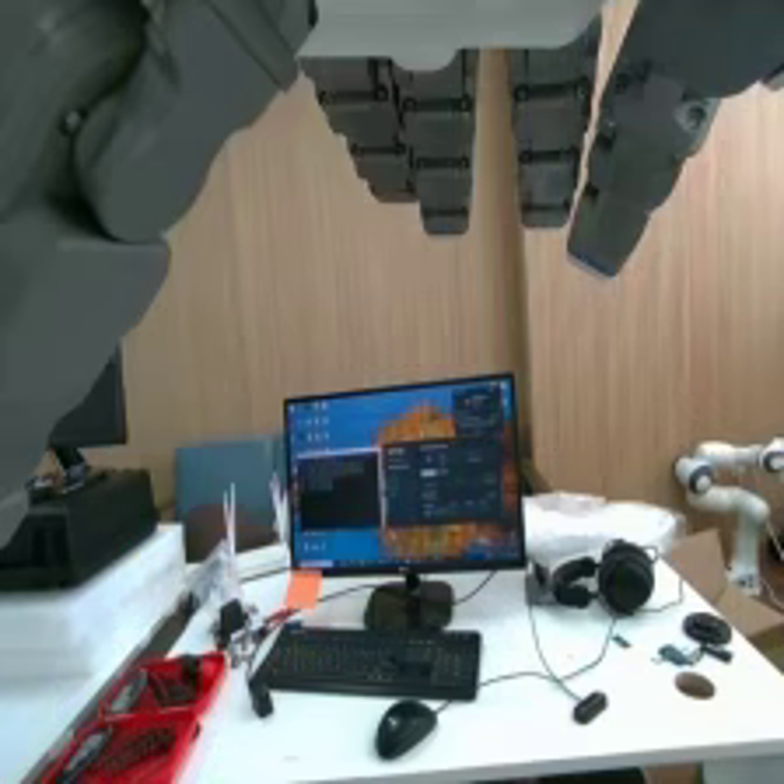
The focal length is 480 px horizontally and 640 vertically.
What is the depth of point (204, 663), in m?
0.983
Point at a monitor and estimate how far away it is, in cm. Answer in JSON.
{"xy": [418, 481], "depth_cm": 109.4}
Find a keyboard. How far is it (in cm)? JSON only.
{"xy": [421, 666], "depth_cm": 91.7}
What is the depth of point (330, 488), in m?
1.133
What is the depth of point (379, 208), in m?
2.741
